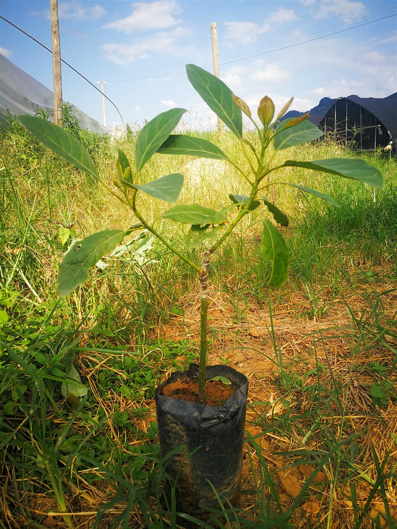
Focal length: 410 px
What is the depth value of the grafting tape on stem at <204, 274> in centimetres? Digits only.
60.0

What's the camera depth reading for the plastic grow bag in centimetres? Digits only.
62.5

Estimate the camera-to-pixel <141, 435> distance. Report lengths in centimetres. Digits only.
81.5

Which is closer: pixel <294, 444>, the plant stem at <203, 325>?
plant stem at <203, 325>

